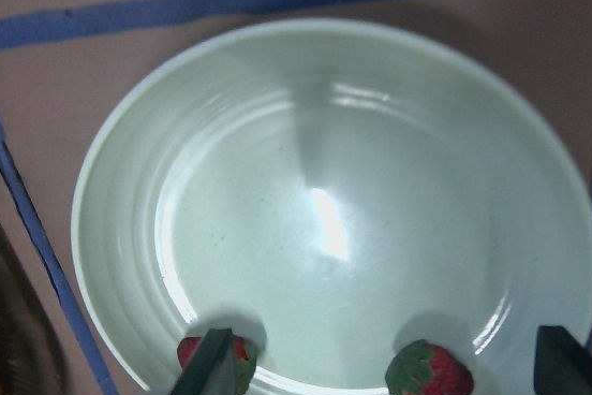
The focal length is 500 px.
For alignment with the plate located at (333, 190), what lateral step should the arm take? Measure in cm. 1.8 cm left
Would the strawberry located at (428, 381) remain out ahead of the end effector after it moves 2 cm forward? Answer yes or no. Yes
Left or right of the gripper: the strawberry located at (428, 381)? Right
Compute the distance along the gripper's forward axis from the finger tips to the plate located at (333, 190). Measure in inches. Approx. 1.5 in
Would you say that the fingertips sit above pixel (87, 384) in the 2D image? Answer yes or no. Yes
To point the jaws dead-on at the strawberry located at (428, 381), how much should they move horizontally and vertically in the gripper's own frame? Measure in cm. 2.0 cm right / 3.6 cm down
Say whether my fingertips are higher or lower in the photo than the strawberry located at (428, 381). Higher
